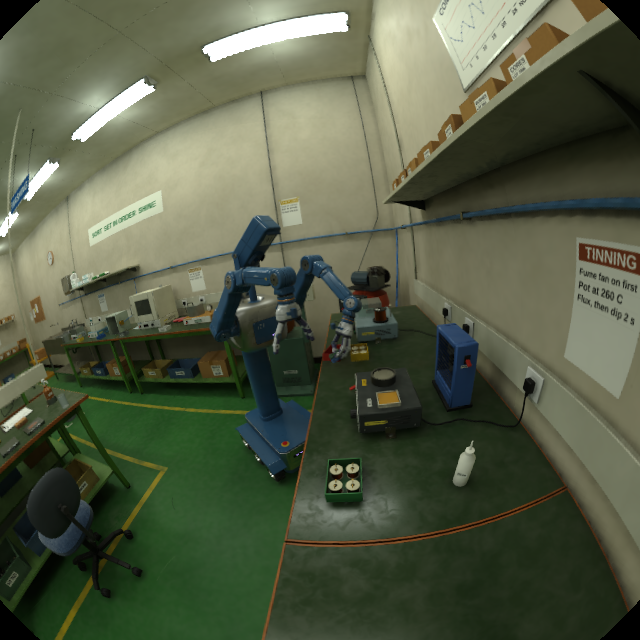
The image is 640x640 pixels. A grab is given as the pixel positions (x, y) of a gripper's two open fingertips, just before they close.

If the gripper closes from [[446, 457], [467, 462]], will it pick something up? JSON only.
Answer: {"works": false, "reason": "misses"}

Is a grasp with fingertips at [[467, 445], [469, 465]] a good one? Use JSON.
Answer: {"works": true}

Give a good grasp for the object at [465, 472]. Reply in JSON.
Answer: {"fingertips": [[457, 454], [478, 457]]}

